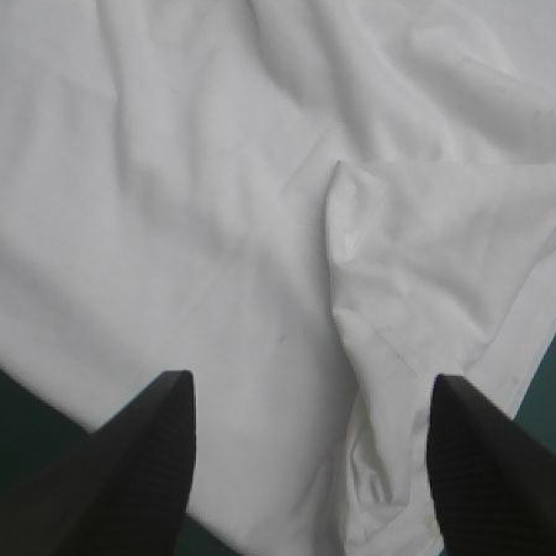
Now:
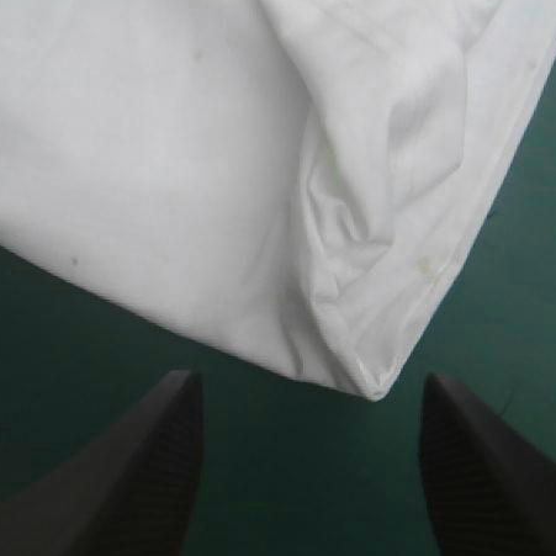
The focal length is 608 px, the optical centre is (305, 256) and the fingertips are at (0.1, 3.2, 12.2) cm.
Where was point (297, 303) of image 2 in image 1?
[332, 543]
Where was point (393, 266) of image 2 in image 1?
[406, 521]
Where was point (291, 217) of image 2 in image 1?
[334, 470]
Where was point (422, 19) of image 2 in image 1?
[440, 348]
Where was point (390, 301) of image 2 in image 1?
[400, 549]
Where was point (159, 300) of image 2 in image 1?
[227, 520]
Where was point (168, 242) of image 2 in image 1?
[240, 474]
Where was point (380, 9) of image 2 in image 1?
[412, 337]
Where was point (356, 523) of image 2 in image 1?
out of view
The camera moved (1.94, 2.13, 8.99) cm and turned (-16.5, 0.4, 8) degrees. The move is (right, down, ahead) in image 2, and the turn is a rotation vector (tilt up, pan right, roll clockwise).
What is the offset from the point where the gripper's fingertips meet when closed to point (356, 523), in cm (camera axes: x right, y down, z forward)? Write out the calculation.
Match in image 1: out of view, so can't triangulate
Depth ≈ 21.8 cm
Right of the camera = (x − centre x) × depth / focal length = (356 − 305) × 21.8 / 608 = 1.8 cm
Down from the camera = (y − centre y) × depth / focal length = (523 − 256) × 21.8 / 608 = 9.6 cm
Offset = (right, down, depth) − fingertips = (1.8, 9.6, 21.8) − (0.1, 3.2, 12.2) = (1.7, 6.4, 9.6) cm
Would the fingertips close on that exact spot? no
